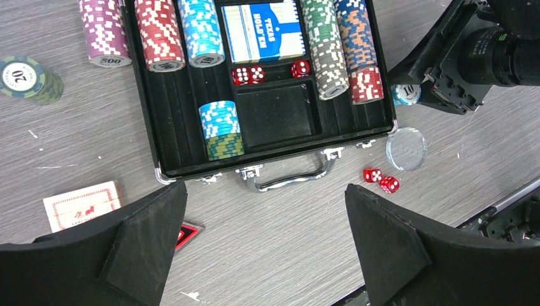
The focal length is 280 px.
Q1. If the gripper moves 0.12 meters in the direction it points, is it still short of the red-backed deck at (82, 204), or not? Yes or no?
A1. No

Q2. If the gripper moves 0.4 meters in the direction it points, is it still short of the black briefcase at (278, 116), or not? Yes or no?
A2. No

Q3. Estimate the left/right move needed to align the gripper with the black briefcase at (278, 116).
A3. 0.015 meters to the right

